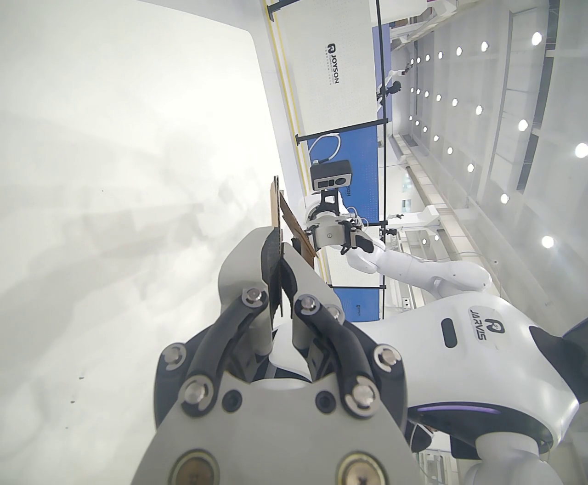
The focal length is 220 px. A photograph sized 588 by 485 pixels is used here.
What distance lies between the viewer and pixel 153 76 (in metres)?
0.299

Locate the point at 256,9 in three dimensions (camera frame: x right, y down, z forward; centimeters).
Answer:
(-24.7, -235.4, 202.1)

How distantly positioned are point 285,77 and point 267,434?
340.5 centimetres

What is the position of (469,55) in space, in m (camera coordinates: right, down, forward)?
(3.902, -3.954, 4.077)

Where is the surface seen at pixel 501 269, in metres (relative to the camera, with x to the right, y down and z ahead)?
(4.417, 0.455, 4.141)

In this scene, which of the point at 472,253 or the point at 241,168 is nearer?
the point at 241,168

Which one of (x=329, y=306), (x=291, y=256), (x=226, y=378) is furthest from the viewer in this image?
(x=291, y=256)

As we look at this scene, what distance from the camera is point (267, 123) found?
26.82 inches

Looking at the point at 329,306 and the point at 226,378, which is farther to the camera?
the point at 329,306

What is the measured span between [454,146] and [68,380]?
293.40 inches

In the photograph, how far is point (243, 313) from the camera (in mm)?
84

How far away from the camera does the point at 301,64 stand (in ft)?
8.404

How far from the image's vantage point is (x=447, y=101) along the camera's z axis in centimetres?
514.7

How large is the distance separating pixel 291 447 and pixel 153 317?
11.80 inches

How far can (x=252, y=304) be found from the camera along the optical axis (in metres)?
0.087

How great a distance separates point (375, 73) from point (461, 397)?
311.4cm

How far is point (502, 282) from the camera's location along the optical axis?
4103 mm

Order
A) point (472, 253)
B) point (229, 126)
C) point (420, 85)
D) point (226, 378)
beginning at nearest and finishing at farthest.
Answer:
point (226, 378), point (229, 126), point (472, 253), point (420, 85)

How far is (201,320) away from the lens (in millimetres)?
381

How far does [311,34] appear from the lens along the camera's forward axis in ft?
7.714

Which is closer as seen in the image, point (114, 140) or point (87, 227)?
point (87, 227)

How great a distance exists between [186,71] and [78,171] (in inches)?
10.78

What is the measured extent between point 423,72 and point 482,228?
444.1 cm
